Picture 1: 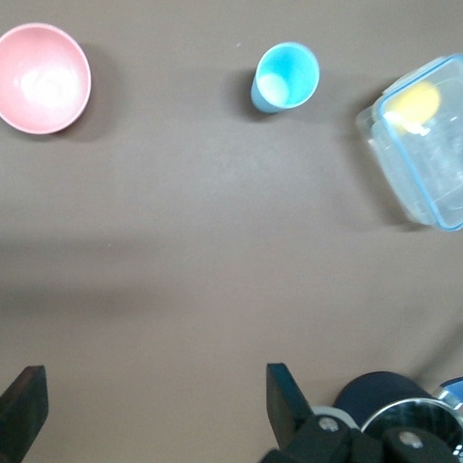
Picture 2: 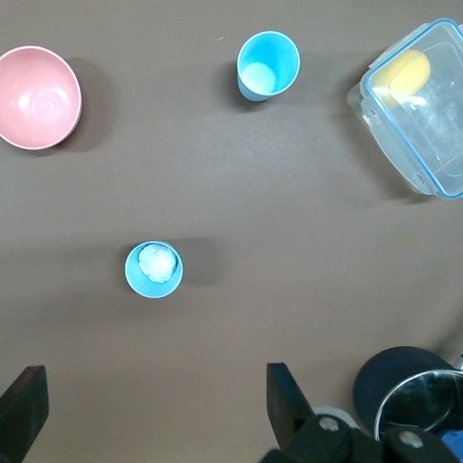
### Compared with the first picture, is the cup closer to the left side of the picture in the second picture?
yes

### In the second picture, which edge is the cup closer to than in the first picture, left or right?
left

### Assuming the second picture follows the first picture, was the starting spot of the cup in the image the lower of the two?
no

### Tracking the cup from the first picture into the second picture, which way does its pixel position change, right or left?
left

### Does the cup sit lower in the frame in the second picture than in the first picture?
yes

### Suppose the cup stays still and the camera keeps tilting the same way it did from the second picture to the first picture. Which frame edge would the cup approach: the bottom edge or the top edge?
the top edge

